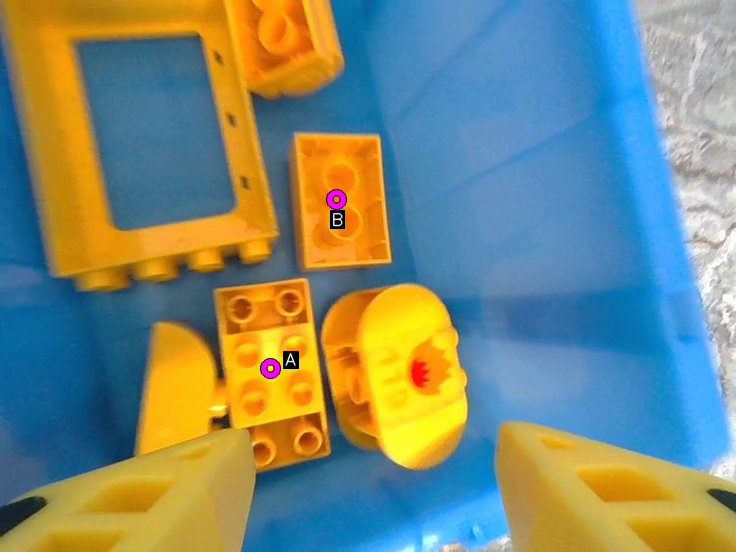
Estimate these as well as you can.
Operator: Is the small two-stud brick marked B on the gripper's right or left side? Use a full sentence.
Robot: To center on the small two-stud brick marked B, the arm must translate left.
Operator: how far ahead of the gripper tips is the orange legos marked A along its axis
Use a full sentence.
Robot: Only counting the approach direction, the orange legos marked A is forward of the fingertip plane by 55 mm.
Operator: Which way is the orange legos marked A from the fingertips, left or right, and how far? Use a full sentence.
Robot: Laterally, the orange legos marked A lies away from the gripper tips by 34 mm to the left.
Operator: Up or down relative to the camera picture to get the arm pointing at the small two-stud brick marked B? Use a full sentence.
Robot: In image space, the end effector points at the small two-stud brick marked B after moving up.
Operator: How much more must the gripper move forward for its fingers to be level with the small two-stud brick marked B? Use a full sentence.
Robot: For the fingertips to be even with the small two-stud brick marked B, the arm must advance 90 mm.
